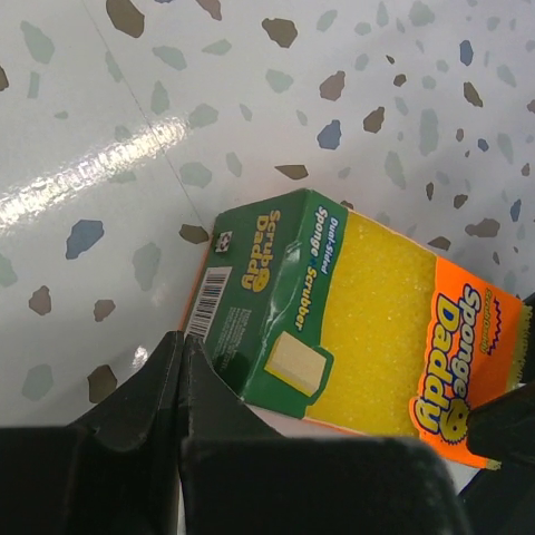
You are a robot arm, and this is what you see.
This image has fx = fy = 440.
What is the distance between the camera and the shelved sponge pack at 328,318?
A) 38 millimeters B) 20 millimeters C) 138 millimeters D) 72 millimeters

C

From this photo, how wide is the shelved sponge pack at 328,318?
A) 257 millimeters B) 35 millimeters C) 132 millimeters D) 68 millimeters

D

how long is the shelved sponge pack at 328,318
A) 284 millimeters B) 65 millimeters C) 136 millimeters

C

